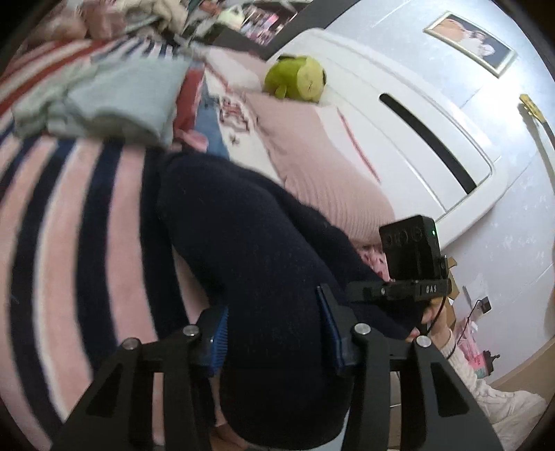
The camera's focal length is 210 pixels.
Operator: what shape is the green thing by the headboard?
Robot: roughly round
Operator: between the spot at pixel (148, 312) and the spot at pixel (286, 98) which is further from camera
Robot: the spot at pixel (286, 98)
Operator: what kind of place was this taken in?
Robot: It's a bedroom, with the camera looking over a bed.
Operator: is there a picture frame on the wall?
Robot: yes, near the top right
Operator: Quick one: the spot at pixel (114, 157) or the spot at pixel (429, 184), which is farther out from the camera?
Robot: the spot at pixel (429, 184)
